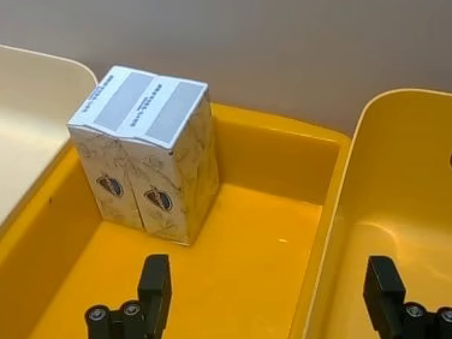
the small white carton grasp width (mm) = 101
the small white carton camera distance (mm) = 271
